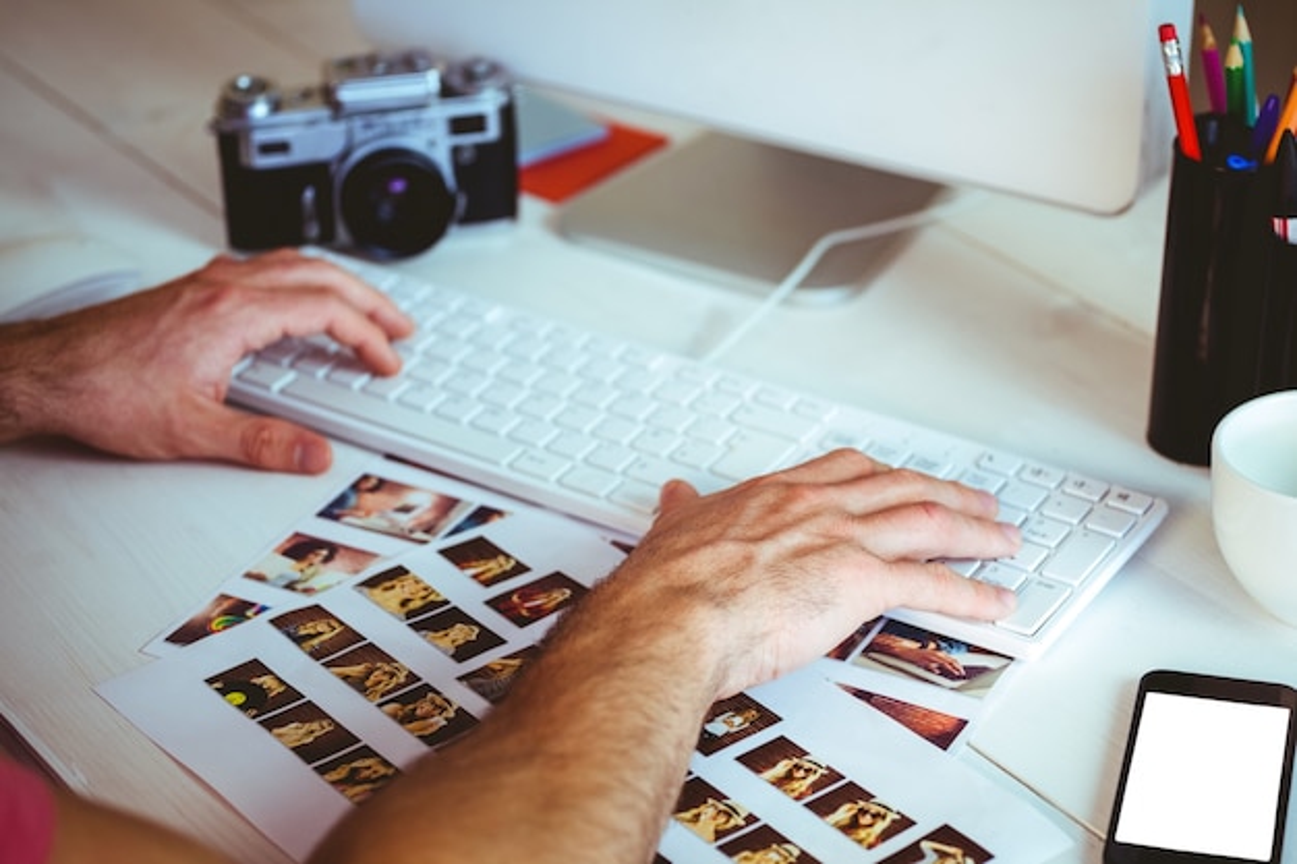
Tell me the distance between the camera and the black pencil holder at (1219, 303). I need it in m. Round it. Close to 1.00 m.
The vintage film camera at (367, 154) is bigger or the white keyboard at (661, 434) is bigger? The white keyboard, at its longest.
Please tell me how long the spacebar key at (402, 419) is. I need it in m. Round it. Around 0.10 m, longest side.
